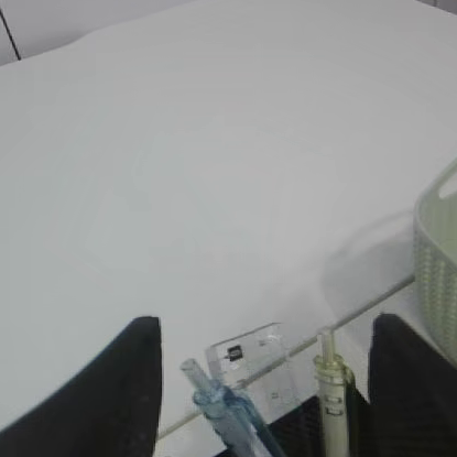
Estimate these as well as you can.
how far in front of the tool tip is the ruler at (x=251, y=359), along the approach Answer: Close to 5.7 centimetres.
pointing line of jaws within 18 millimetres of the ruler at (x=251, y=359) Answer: nope
